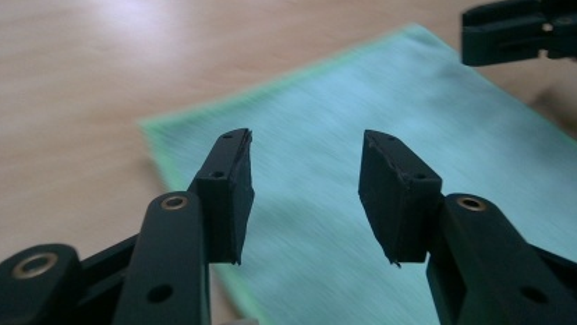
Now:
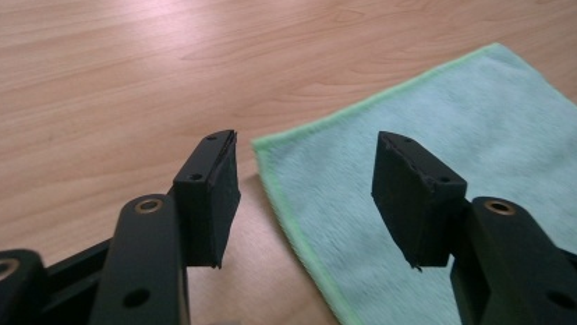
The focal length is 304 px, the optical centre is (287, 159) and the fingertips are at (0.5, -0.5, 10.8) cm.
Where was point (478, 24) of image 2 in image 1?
[407, 10]
